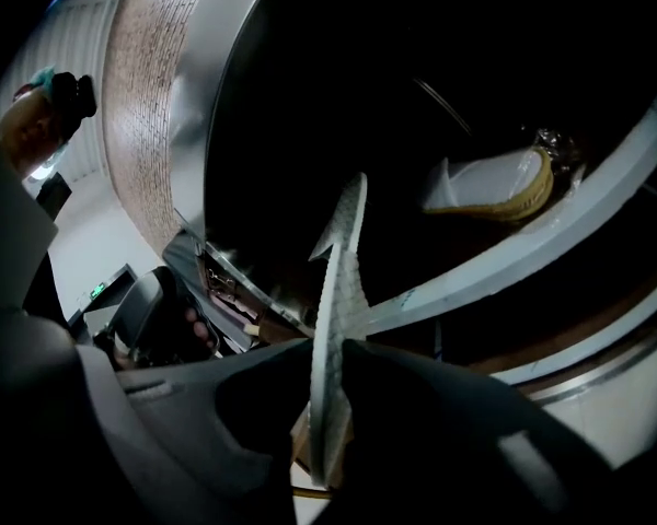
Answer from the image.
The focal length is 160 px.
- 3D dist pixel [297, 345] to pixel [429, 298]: 12.5 cm
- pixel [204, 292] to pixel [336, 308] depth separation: 40.5 cm
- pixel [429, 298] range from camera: 14.1 cm
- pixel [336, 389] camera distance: 9.3 cm
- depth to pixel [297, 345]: 9.2 cm
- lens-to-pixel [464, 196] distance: 14.5 cm
